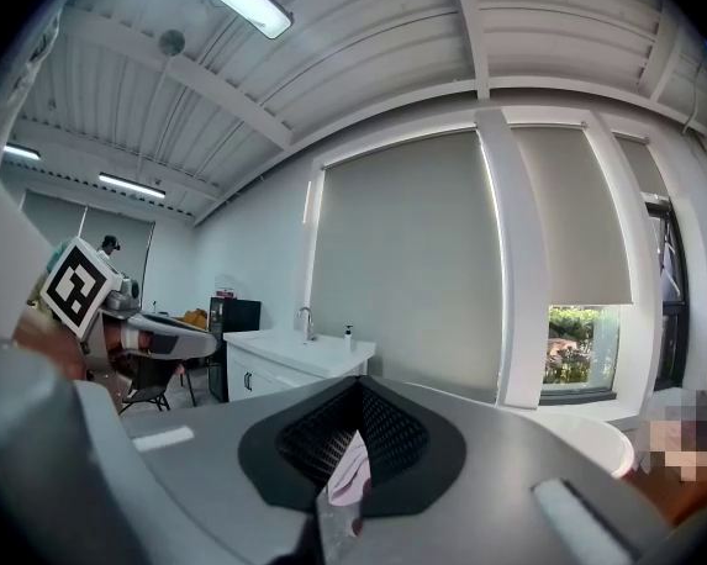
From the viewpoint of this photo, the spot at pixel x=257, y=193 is 2.31 m away.
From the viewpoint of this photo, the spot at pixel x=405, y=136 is 1.39 m away.
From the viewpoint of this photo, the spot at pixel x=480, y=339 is 0.99 m away.
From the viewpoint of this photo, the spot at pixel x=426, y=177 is 1.30 m away.
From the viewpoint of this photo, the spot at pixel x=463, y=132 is 1.17 m away.
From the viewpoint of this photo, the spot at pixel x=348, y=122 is 1.41 m away.
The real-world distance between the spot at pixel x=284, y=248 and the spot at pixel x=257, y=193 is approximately 1.25 m.
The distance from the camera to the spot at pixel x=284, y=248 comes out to 1.77 m.
